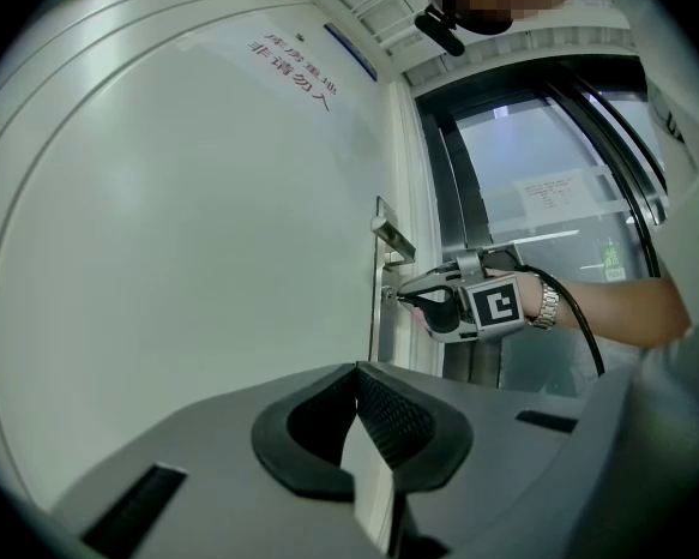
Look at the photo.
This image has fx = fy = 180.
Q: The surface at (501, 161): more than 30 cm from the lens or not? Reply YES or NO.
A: YES.
